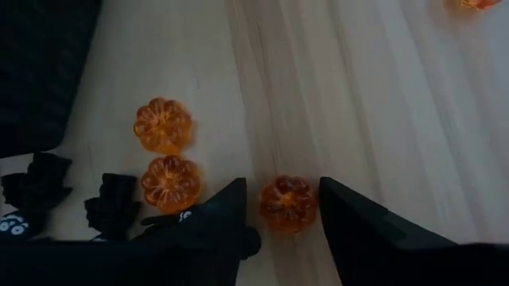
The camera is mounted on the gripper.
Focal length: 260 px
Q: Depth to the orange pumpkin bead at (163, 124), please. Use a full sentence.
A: The camera is separated from the orange pumpkin bead at (163, 124) by 10.7 centimeters.
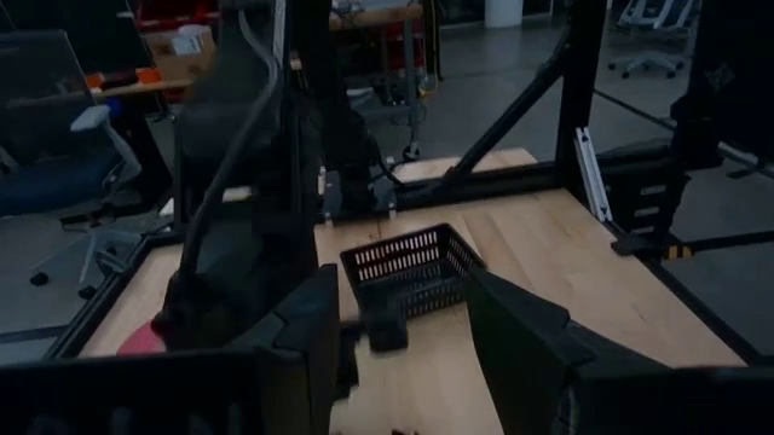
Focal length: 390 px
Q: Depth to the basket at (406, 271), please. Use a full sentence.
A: The camera is separated from the basket at (406, 271) by 54.0 centimeters.
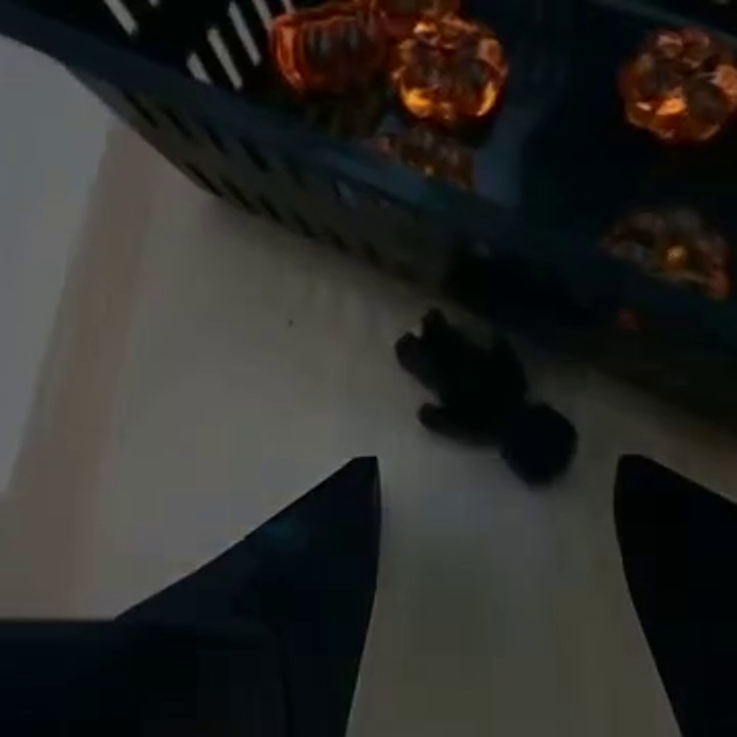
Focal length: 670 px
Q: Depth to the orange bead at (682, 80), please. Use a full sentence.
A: The camera is separated from the orange bead at (682, 80) by 13.2 centimeters.
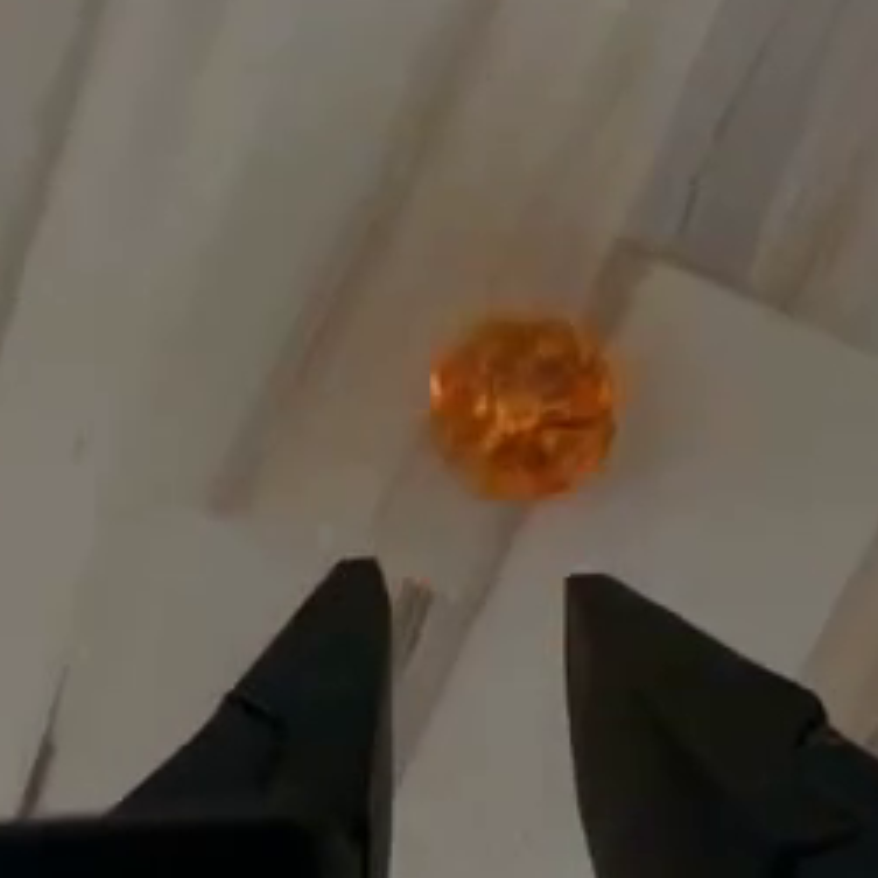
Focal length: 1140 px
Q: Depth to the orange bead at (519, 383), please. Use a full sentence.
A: The camera is separated from the orange bead at (519, 383) by 13.5 centimeters.
